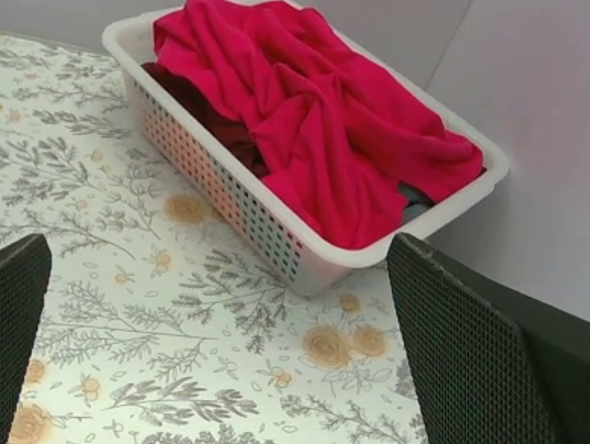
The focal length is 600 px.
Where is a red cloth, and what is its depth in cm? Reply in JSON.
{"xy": [338, 129], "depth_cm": 47.6}
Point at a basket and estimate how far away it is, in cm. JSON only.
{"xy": [307, 262], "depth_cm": 46.6}
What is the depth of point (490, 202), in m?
0.579
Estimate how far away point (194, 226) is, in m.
0.555
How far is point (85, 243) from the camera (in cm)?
51.3
